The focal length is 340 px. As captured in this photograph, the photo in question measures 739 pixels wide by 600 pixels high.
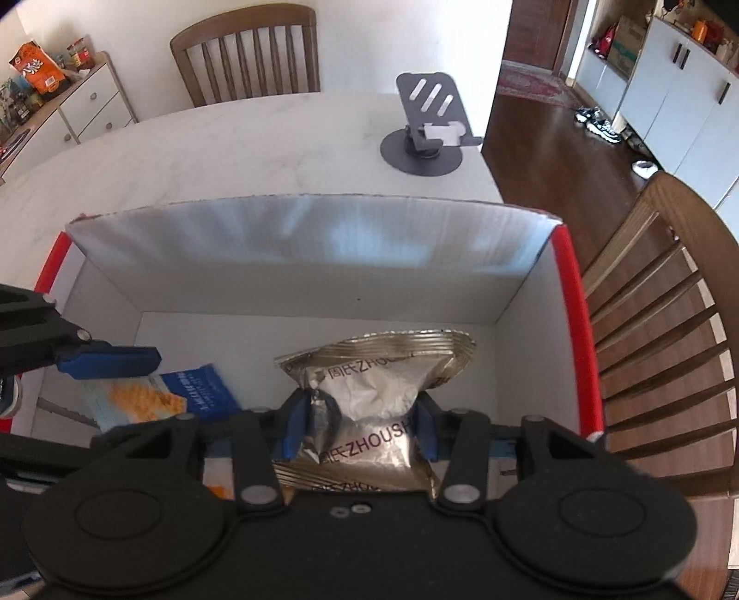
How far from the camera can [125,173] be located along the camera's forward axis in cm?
31.0

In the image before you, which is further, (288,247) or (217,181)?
(217,181)

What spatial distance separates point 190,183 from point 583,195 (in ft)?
4.962

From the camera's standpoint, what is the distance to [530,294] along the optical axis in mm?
156

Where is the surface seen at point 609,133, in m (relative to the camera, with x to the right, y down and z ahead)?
(1.396, -1.065, 1.393)

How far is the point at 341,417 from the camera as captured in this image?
11.6 cm

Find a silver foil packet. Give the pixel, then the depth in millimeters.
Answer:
[373,384], 118 millimeters

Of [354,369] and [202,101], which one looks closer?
[354,369]

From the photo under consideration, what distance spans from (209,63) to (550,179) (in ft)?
4.507

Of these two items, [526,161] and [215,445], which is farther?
[526,161]

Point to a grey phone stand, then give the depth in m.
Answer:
[430, 123], 0.239 m

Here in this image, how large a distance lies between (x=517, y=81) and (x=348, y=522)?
246.5 cm

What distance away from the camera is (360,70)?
0.804 metres

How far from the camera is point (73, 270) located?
0.146m

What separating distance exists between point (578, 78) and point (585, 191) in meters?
1.213

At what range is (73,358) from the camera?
0.301 feet

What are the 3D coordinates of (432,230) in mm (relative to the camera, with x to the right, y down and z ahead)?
(29, -38, 144)

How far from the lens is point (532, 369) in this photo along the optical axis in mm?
149

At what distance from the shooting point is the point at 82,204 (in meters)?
0.295
